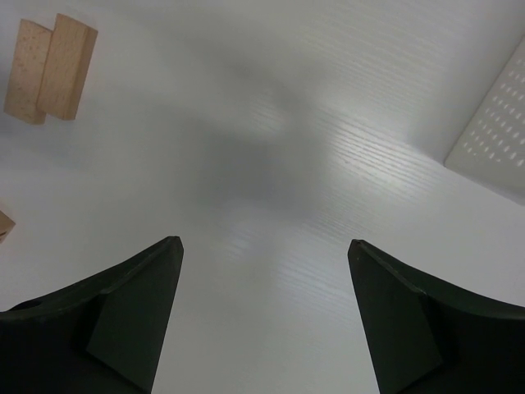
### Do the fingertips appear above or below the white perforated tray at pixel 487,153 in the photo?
The fingertips appear below the white perforated tray at pixel 487,153 in the photo.

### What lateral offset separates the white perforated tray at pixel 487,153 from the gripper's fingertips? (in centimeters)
Roughly 14.5 cm to the right for the white perforated tray at pixel 487,153.

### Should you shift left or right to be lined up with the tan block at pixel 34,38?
Pretty sure it's left.

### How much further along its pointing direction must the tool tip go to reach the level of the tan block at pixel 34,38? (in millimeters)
Roughly 172 mm ahead of the tips.

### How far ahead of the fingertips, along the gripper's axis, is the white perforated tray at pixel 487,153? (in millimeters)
About 76 mm along the axis.

